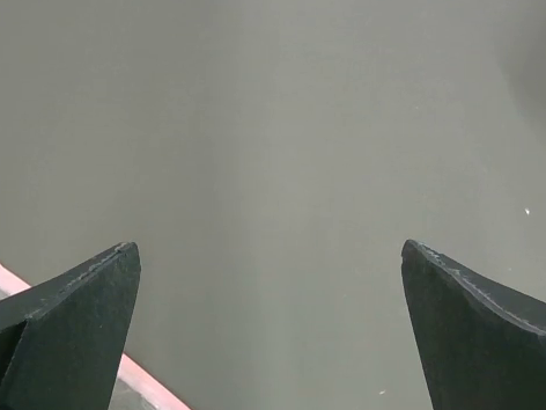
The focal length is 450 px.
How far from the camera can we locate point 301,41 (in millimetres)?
538

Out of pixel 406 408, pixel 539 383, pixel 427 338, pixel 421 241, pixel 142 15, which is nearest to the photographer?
pixel 539 383

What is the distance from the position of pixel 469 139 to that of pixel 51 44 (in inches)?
19.12

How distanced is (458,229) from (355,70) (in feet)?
0.708

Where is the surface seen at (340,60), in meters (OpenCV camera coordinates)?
(0.080, -0.170, 0.529)

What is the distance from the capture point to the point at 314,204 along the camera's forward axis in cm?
44.7

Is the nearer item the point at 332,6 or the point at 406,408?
the point at 406,408

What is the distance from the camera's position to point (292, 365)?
38.2cm

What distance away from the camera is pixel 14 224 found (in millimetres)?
417

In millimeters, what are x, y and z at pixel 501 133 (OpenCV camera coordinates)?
(253, -79, 499)

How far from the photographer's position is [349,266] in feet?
1.385

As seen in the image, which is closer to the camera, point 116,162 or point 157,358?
point 157,358

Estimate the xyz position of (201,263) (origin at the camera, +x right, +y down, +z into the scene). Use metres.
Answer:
(-0.065, 0.053, 0.414)

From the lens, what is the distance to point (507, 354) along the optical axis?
84 millimetres

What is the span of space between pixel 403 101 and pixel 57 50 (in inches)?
15.78

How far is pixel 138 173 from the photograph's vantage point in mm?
449

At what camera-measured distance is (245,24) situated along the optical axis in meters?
0.544

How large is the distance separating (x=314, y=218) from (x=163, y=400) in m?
0.207

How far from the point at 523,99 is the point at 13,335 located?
22.68 inches

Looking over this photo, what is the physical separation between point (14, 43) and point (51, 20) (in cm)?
5.2

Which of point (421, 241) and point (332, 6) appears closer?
point (421, 241)

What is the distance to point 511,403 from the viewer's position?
83 millimetres

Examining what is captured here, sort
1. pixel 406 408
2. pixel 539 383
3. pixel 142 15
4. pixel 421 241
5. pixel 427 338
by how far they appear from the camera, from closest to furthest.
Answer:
pixel 539 383 < pixel 427 338 < pixel 406 408 < pixel 421 241 < pixel 142 15
